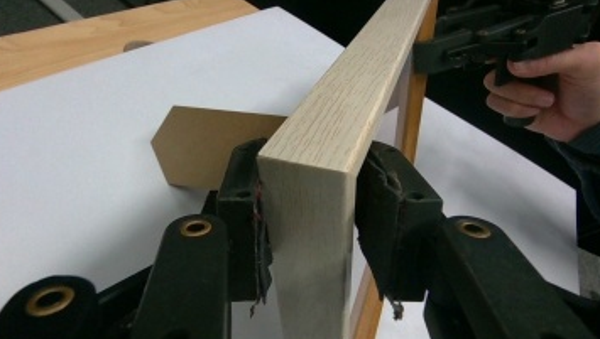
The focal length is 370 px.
**Question:** For the log: distance between the spot at pixel 443,226 and the spot at pixel 266,107? Give it in mm.
**Answer:** approx 334 mm

**Question:** For the log: distance between the spot at pixel 186,93 and the spot at pixel 501,64? Give it in mm.
**Answer:** approx 277 mm

**Question:** For the log: distance between the spot at pixel 567,201 and the spot at pixel 185,61? Give it in mm.
**Answer:** approx 495 mm

**Question:** Tell me if the spot at pixel 176,233 is nearer to the camera than 200 mm. Write 1 for yes and 0 for no.
**Answer:** 1

**Question:** I'd like the distance from the camera to the spot at pixel 567,201. Give it in mm.
**Answer:** Depth: 478 mm.

**Question:** Along the viewing direction, how far away is the spot at pixel 501,64? Give it in mm.
**Answer:** Close to 284 mm.

